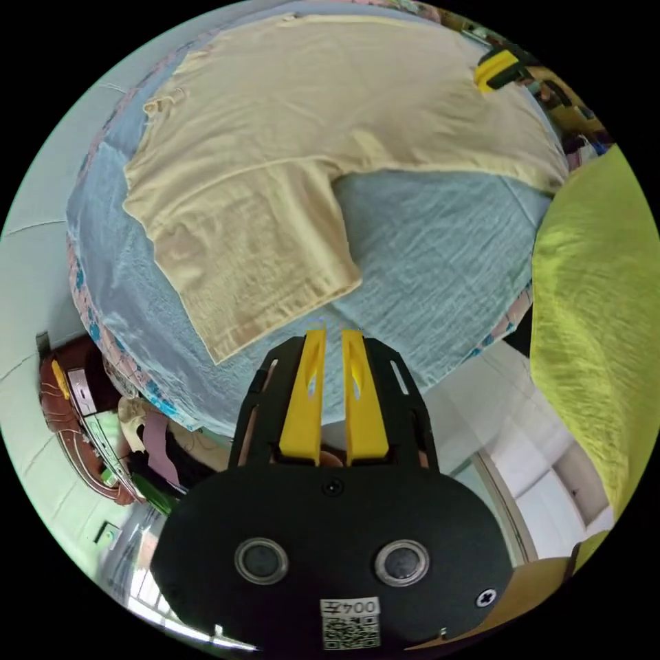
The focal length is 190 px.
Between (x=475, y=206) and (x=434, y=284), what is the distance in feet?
0.390

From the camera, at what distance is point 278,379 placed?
8.5cm

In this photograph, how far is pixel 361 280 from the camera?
0.628ft

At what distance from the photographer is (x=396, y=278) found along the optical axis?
206 mm

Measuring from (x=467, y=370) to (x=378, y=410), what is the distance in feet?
5.474

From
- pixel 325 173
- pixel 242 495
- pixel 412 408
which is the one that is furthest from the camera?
pixel 325 173

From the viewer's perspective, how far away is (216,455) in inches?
35.10

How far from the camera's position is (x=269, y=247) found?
0.200 m

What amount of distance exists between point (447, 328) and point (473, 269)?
82 millimetres

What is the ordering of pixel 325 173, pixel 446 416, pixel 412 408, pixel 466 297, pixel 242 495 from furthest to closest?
1. pixel 446 416
2. pixel 466 297
3. pixel 325 173
4. pixel 412 408
5. pixel 242 495

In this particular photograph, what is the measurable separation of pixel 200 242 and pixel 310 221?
5.87 inches

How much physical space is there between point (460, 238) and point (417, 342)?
0.139 m

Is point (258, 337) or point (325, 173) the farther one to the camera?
point (258, 337)

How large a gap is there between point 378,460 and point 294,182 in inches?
9.40

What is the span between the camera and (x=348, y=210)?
0.604 feet

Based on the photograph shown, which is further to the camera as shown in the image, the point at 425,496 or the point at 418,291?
the point at 418,291

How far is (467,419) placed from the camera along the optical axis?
151.6cm

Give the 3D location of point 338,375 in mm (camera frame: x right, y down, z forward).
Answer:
(7, 50, 247)

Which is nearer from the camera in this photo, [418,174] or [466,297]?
[418,174]

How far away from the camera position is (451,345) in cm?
22.3

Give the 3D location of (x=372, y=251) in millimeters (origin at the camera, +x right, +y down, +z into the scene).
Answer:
(43, -92, 198)

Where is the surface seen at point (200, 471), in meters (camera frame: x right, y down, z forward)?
(-0.772, 0.784, 0.797)

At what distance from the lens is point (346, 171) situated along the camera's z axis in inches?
6.28
